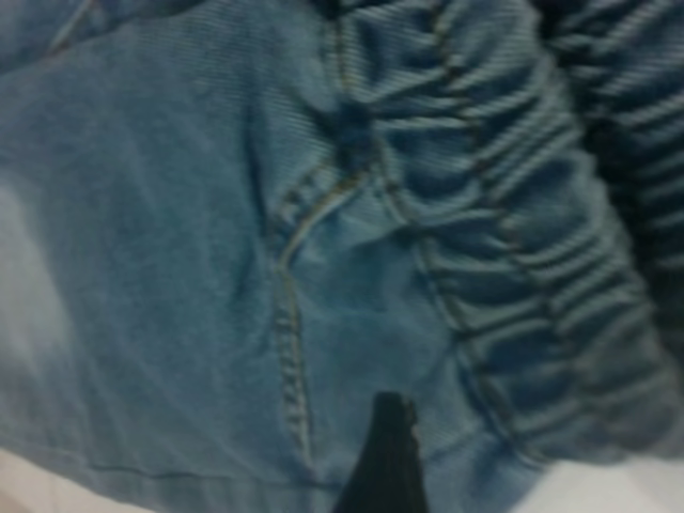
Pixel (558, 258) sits 15.2 centimetres from the camera.
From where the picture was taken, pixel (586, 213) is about 14.7 centimetres away.
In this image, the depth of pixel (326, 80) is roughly 16.9 centimetres.
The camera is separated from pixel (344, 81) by 16.5 centimetres.
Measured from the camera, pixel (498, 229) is 15.7 centimetres away.
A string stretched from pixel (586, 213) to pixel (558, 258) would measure 1.2 centimetres.
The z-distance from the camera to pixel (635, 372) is 14.8 centimetres.
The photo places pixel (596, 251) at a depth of 14.7 centimetres.
